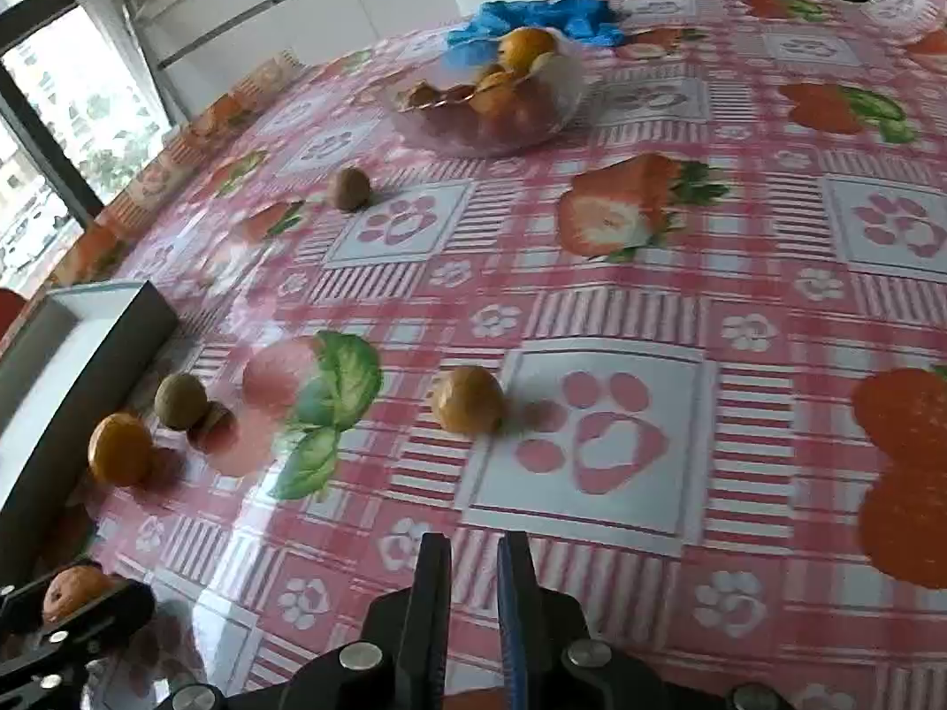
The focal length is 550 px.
(1) To find the small orange fruit near (121, 446) in the image after spotting the yellowish fruit near (470, 406), should I look right or left? Format: JSON
Solution: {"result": "left"}
(2) Reading the objects left to right like words in a sentence, does the yellowish fruit near (470, 406) come after or before the small orange fruit near (121, 446)? Format: JSON
Solution: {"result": "after"}
